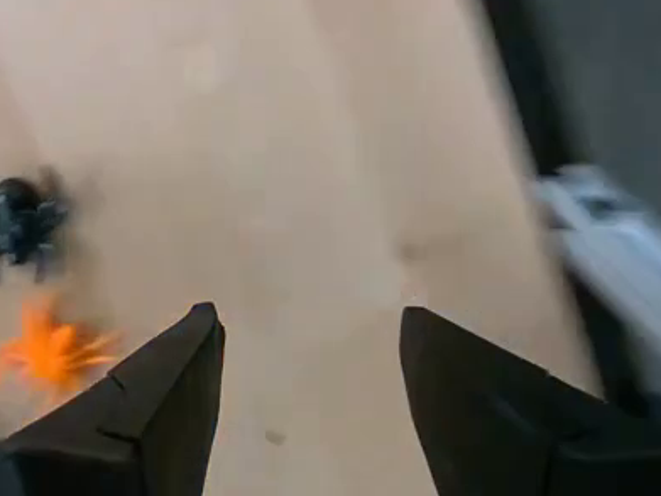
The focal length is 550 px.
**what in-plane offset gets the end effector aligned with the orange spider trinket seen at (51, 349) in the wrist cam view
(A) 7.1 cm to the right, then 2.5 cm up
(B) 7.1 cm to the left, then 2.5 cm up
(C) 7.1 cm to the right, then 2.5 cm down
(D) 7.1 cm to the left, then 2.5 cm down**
D

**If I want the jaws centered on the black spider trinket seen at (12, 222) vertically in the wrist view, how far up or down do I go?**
1.0 cm up.

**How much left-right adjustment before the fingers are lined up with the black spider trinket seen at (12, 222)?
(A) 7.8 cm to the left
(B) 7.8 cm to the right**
A

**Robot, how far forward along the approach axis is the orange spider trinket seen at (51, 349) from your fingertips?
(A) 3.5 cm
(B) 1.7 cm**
A

